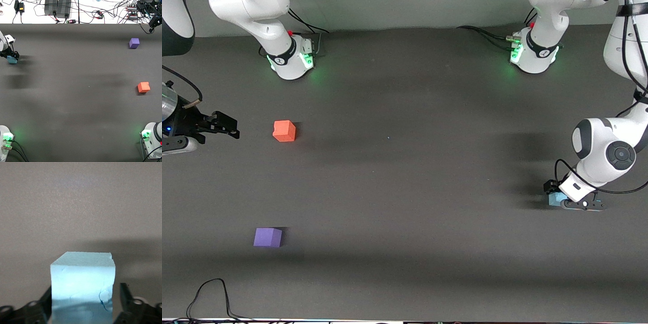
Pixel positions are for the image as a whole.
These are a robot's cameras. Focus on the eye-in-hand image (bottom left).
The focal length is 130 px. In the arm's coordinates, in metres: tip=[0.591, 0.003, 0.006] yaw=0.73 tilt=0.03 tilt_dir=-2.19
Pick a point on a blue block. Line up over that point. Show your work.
Blue block: pixel (82, 276)
Going straight down, the gripper lands at: (90, 290)
Gap right in the image ≈ 0.000 m
Gap up in the image ≈ 0.043 m
Image right, in the arm's axes = (cos(yaw), sin(yaw)) = (cos(0.73), sin(0.73)) = (0.745, 0.667)
Image up, in the arm's axes = (-sin(yaw), cos(yaw)) = (-0.667, 0.745)
Move = gap right × image right + gap up × image up = 0.000 × (0.745, 0.667) + 0.043 × (-0.667, 0.745) = (-0.029, 0.032) m
New position = tip + move = (0.591, 0.003) + (-0.029, 0.032) = (0.562, 0.035) m
Distance to move = √((-0.029)² + 0.032²) = 0.043 m
Lined up before moving (within 0.02 m)? 0.043 ≥ 0.02, so no
